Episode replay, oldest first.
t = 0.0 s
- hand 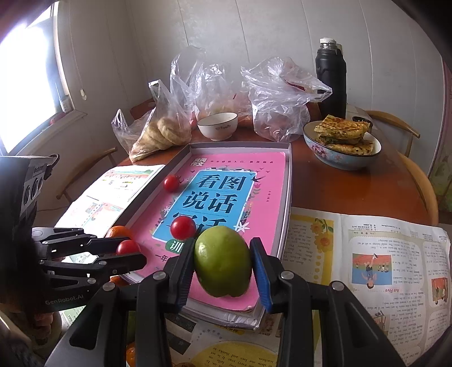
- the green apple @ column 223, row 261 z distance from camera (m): 0.09
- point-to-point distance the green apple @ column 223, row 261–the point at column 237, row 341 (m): 0.10
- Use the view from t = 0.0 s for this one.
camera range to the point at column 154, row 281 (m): 0.07
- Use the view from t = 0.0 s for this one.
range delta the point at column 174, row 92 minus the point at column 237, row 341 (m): 0.31
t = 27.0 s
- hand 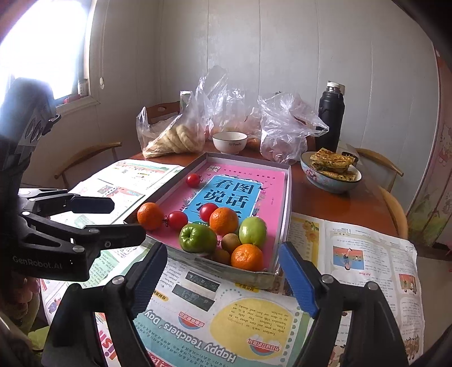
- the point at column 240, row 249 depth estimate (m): 0.19
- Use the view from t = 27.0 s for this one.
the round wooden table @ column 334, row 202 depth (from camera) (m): 0.34
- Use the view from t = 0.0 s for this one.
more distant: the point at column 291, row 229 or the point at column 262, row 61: point at column 262, row 61
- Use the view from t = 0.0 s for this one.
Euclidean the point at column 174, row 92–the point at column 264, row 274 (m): 0.52
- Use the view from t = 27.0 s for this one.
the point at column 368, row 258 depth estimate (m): 0.20
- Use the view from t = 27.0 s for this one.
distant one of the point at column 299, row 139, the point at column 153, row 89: point at column 153, row 89
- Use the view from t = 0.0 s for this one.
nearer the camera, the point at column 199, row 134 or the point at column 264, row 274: point at column 264, row 274
